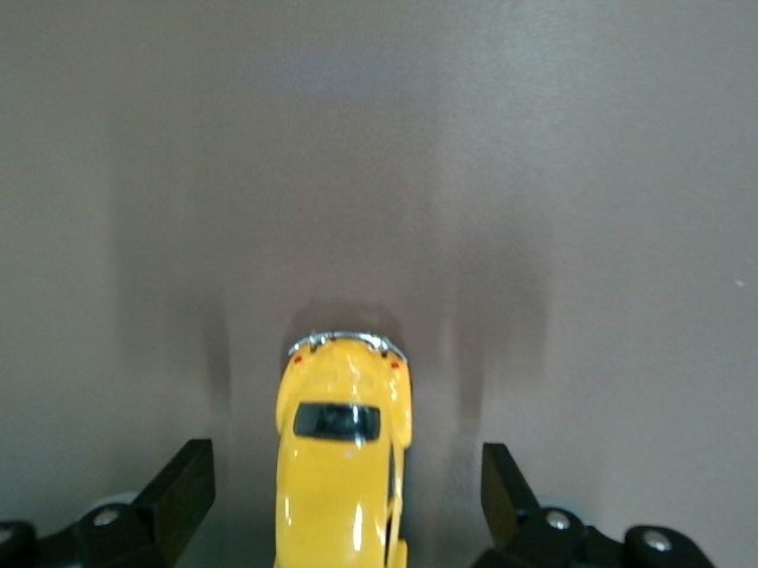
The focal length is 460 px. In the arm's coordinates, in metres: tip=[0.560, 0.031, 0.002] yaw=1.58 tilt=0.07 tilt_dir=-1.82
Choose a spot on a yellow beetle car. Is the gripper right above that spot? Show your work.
Yellow beetle car: pixel (340, 468)
Where the gripper would land: (351, 452)
Offset right in the image ≈ 0.001 m
Offset up in the image ≈ 0.009 m, ignoring height (the point only appears below the landing spot because of the viewpoint)
Image right, in the arm's axes = (cos(yaw), sin(yaw)) = (cos(1.58), sin(1.58)) = (-0.009, 1.000)
Image up, in the arm's axes = (-sin(yaw), cos(yaw)) = (-1.000, -0.009)
Move = offset right * image right + offset up * image up = 0.001 * (-0.009, 1.000) + 0.009 * (-1.000, -0.009) = (-0.009, 0.001) m
Goal = tip + move = (0.560, 0.031) + (-0.009, 0.001) = (0.551, 0.032) m
Length of the move = sqrt((-0.009)^2 + 0.001^2) = 0.009 m
Lined up (within 0.02 m)? 0.009 < 0.02, so yes
